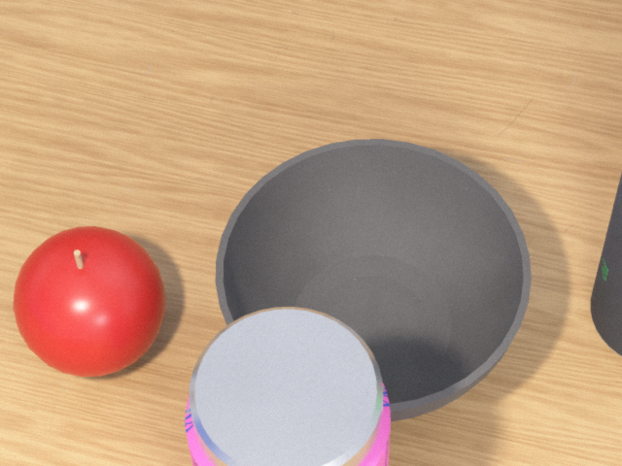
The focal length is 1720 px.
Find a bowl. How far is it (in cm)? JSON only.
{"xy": [385, 261], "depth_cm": 71.0}
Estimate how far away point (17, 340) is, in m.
0.700
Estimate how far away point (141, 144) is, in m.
0.749
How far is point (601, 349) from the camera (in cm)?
69.2
